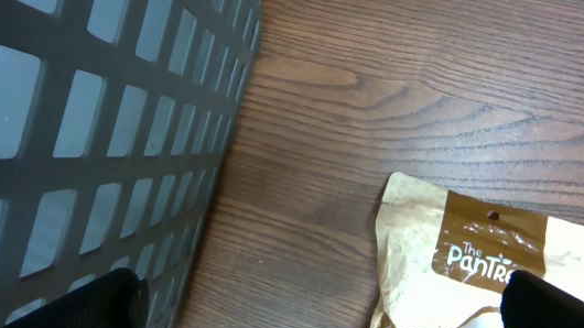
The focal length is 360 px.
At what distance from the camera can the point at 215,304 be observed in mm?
301

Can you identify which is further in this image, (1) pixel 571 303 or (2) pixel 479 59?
(2) pixel 479 59

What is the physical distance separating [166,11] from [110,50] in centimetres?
3.4

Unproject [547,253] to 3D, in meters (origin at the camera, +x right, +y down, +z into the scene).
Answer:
(0.171, 0.060, 0.229)

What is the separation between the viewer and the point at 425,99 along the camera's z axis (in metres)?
0.27

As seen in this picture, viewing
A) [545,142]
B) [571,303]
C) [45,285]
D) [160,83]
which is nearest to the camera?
[571,303]

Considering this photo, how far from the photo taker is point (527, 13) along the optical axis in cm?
24.9

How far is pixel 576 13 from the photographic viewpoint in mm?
242

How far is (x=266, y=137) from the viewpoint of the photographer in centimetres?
29.1

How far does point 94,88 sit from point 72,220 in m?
0.05

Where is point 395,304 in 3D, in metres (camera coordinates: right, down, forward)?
(0.070, 0.095, 0.238)

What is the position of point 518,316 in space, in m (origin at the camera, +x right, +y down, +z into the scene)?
(0.055, 0.037, 0.084)

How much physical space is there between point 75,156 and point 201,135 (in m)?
0.11

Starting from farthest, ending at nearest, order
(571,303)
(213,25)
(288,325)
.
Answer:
(288,325), (213,25), (571,303)

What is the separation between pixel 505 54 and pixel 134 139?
0.25 metres

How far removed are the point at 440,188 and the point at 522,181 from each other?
5.9 cm

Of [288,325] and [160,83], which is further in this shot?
[288,325]

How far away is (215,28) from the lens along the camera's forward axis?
0.626ft

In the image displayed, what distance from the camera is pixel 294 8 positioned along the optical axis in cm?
28.5

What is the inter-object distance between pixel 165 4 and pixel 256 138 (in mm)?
161

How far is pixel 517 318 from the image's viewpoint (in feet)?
0.28

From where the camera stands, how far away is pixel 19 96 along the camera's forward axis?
9.0cm

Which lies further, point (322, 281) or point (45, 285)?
point (322, 281)
